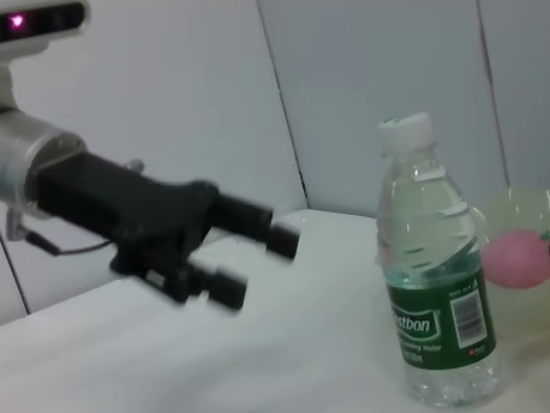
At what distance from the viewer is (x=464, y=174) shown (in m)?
0.759

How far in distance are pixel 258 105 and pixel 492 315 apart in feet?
1.894

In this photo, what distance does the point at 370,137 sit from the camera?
880 millimetres

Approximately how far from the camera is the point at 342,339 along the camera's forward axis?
58.7 cm

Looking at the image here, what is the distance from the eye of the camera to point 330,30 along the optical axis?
0.871m

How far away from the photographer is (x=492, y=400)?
1.461ft

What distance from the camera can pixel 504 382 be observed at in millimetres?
462

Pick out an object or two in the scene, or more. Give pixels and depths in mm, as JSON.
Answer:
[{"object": "bottle", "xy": [435, 295], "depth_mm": 427}]

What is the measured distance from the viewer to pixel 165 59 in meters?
0.943

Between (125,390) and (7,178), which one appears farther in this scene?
(125,390)

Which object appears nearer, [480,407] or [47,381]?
[480,407]

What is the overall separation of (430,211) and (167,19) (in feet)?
2.011

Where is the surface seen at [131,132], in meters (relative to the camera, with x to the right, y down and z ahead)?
(-0.182, -0.094, 0.935)

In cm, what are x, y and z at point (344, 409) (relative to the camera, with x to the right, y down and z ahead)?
(4.6, 13.5, 47.7)

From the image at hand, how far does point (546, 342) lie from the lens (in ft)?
1.631

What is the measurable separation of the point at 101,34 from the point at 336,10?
0.943 feet

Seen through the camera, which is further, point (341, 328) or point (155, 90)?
point (155, 90)

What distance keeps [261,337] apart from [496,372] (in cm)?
23.7
